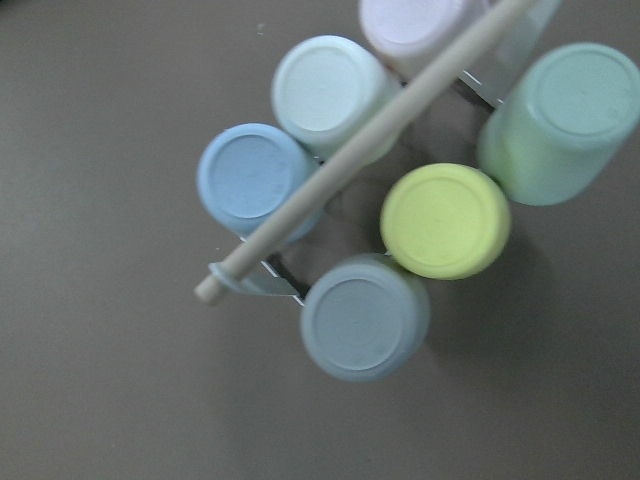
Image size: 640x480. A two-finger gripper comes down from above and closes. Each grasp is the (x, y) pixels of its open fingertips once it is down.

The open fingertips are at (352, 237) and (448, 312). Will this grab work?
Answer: Yes

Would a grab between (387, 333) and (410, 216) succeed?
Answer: No

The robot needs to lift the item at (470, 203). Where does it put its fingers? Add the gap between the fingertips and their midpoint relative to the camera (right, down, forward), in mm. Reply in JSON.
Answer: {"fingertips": [[357, 238], [446, 313]], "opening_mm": 62, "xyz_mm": [43, 18, 251]}

